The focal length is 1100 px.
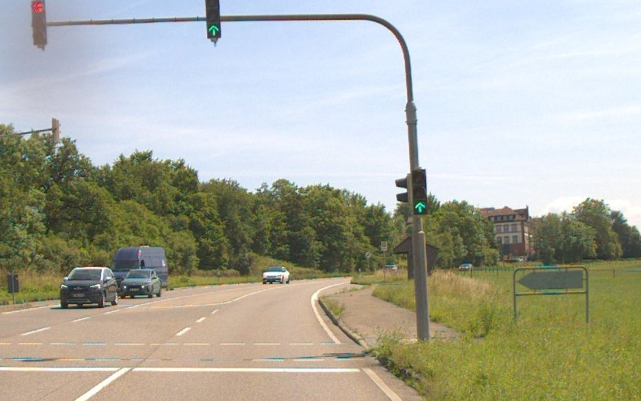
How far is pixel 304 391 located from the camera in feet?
45.1

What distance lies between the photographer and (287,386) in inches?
558

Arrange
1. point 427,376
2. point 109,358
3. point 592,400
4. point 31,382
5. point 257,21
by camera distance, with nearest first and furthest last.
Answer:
point 592,400 → point 427,376 → point 31,382 → point 109,358 → point 257,21

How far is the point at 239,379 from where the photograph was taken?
15016 millimetres

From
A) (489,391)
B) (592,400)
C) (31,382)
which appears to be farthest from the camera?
(31,382)

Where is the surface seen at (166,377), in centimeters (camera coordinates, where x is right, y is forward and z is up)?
(-216, 1530, -236)

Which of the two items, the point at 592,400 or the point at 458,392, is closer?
the point at 592,400

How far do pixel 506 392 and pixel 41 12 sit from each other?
522 inches

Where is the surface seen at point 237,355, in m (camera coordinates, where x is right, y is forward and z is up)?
(-1.46, 19.31, -2.61)

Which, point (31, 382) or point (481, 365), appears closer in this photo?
point (481, 365)

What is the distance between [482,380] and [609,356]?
288cm

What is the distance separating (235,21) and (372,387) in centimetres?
921

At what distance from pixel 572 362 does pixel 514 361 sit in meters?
0.72

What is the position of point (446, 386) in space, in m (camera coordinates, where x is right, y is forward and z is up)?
(1.34, 11.80, -1.90)

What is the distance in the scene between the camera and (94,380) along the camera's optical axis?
1464 centimetres

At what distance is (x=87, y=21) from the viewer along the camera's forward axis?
2132cm

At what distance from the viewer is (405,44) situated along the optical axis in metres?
21.2

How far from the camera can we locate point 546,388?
1124 centimetres

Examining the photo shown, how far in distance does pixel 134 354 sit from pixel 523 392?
9872mm

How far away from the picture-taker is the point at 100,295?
1701 inches

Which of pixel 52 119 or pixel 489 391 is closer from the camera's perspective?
pixel 489 391

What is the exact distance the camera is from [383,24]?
2123 centimetres

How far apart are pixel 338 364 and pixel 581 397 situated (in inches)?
301
